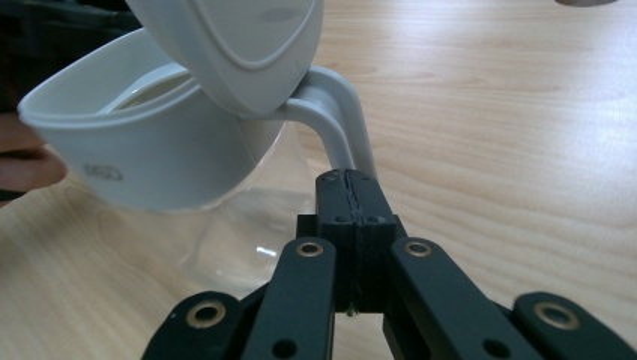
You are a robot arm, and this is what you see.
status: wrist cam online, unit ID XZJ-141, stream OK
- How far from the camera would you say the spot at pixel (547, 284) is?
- roughly 12.9 cm
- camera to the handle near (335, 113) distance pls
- roughly 10.5 cm
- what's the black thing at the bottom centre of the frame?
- It's a black robotic gripper with jointed linkages.
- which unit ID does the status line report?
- The unit ID is XZJ-141.
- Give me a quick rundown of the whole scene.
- A black gripper is at the handle of a clear container with a pale grey-white top and a raised lid. The background is a light wood-grain tabletop, and part of a hand is visible at the left edge.
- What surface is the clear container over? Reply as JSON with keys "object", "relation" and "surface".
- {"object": "clear container", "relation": "on", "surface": "wooden table"}
